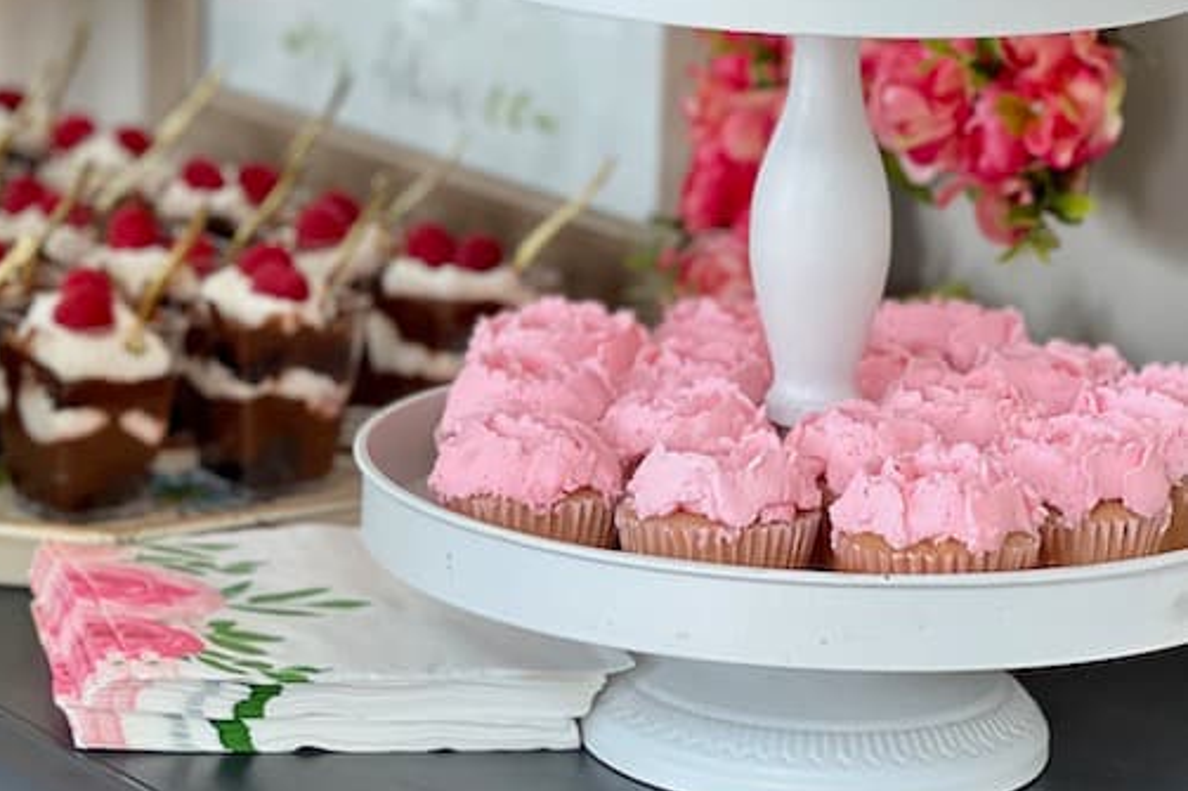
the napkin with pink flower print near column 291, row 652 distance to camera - 178 cm.
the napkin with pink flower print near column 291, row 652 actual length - 18 cm.
